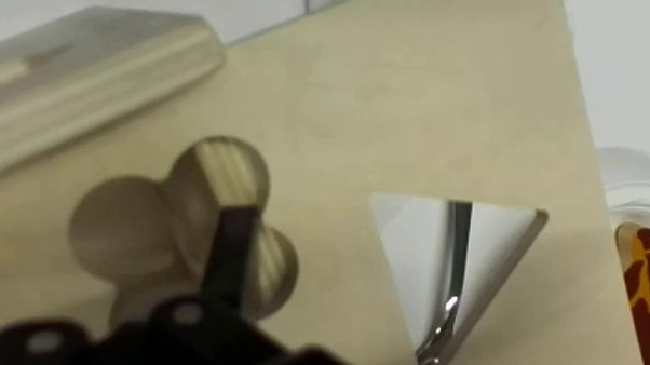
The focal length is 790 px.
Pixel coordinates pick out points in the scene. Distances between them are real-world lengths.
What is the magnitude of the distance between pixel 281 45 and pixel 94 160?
0.045 m

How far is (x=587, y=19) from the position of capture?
351 mm

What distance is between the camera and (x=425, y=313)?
13.87 inches

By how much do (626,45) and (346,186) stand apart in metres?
0.236

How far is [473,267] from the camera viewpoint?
0.355m

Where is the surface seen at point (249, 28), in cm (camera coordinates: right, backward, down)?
(-2.8, -29.0, -5.7)

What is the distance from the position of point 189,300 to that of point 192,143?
5.3 cm

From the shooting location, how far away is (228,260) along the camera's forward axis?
0.134 m

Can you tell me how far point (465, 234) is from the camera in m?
0.348

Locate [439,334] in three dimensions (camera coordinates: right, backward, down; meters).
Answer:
(0.051, -0.355, 0.067)

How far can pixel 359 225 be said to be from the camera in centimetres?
18.1

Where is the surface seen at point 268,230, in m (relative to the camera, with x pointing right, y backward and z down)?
(-0.012, -0.173, 0.010)

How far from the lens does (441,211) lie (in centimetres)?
34.4

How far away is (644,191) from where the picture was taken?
0.371 meters

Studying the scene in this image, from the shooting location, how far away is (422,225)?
342 mm

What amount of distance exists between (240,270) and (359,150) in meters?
0.056
